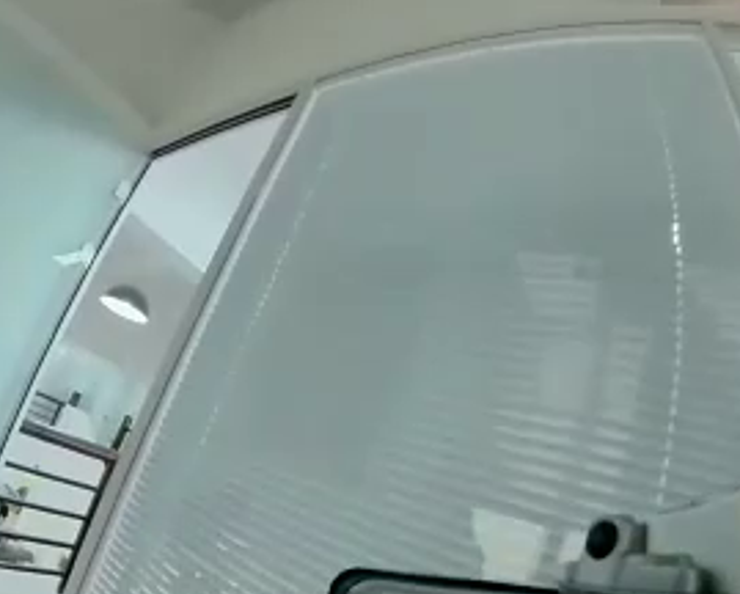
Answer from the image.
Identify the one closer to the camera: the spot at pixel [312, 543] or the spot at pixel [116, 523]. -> spot at pixel [312, 543]
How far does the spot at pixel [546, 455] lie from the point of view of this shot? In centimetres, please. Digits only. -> 55.5
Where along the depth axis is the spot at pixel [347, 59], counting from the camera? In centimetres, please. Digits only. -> 144.1
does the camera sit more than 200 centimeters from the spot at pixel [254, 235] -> no
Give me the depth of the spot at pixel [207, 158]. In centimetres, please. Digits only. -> 180.1
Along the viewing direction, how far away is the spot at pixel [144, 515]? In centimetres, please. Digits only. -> 70.4
